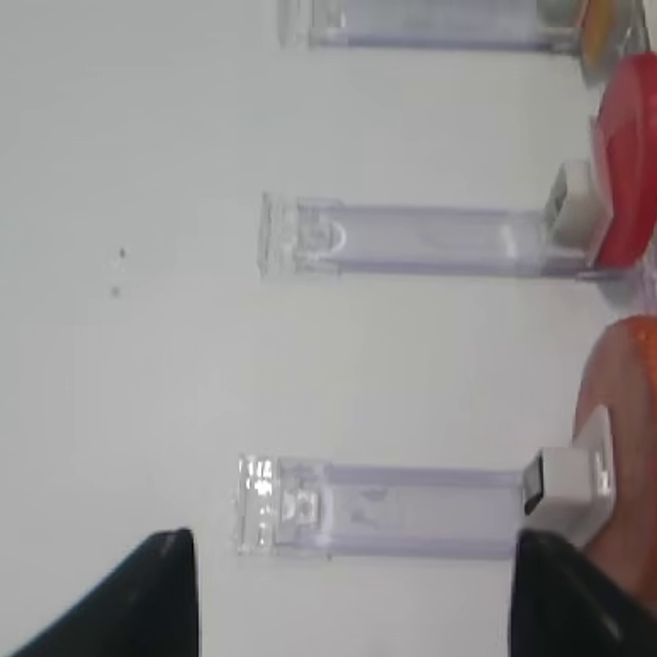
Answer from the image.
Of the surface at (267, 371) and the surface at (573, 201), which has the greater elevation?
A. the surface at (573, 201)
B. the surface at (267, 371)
A
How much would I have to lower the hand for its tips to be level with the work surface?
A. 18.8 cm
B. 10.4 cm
A
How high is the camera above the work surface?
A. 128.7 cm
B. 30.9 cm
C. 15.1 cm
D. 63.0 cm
B
